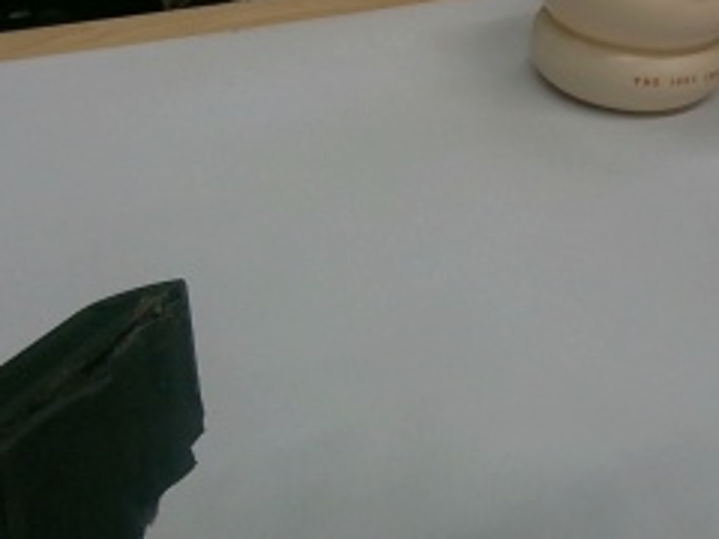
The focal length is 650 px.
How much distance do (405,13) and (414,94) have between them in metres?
0.105

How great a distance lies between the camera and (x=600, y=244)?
237 millimetres

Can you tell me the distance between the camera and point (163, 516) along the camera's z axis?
0.172m

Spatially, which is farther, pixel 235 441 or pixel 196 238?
pixel 196 238

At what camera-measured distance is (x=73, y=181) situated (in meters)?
0.284

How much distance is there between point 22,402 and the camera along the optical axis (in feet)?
0.215

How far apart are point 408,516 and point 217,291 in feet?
0.345

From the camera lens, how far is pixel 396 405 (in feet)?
0.626

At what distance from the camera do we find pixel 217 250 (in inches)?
9.72

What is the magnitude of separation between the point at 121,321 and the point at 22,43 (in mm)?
426

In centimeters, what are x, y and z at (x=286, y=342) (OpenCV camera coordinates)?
(-2.3, 2.4, 21.2)

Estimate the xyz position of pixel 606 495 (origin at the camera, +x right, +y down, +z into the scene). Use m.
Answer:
(0.066, 0.061, 0.164)

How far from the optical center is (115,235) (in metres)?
0.257

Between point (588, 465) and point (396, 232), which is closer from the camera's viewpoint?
point (588, 465)

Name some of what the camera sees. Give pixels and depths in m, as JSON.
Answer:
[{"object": "cup", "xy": [636, 28], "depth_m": 0.275}]

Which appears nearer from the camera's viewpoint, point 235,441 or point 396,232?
point 235,441

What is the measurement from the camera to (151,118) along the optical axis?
0.319 meters

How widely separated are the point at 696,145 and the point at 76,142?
0.919 feet
